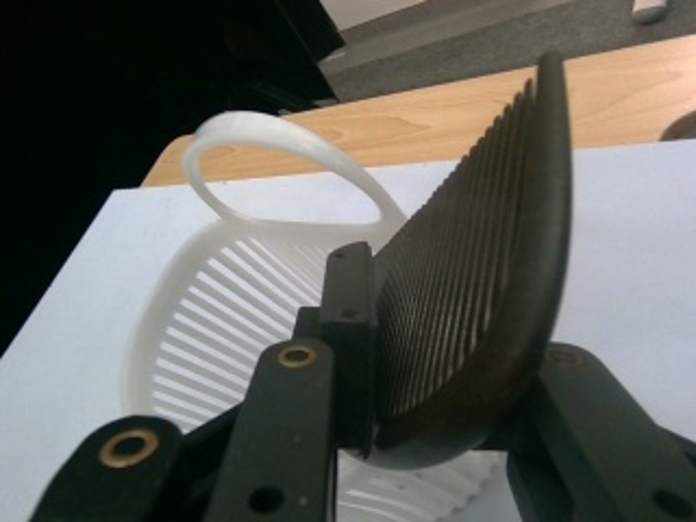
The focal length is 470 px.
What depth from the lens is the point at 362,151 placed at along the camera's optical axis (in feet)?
1.218

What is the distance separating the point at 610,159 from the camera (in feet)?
0.753

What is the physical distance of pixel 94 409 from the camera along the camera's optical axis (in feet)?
1.122

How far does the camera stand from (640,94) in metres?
0.265

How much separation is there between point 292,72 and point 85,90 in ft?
1.761

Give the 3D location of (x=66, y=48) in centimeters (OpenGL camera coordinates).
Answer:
(-68.4, 51.6, -115.5)

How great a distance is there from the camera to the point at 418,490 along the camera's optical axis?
6.91 inches

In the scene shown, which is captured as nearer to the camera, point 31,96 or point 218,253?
point 218,253

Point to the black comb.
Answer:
(475,305)

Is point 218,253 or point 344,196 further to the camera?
point 344,196

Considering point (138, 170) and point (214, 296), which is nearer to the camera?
point (214, 296)

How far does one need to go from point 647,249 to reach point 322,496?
7.89 inches

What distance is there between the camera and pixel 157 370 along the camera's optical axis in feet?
0.645

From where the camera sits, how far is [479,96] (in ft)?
1.102

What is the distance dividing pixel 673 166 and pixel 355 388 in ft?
0.681

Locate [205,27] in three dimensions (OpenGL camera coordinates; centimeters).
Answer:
(-40.0, 65.8, -133.1)

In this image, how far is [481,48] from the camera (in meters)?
1.364

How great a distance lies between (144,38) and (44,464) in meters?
1.277
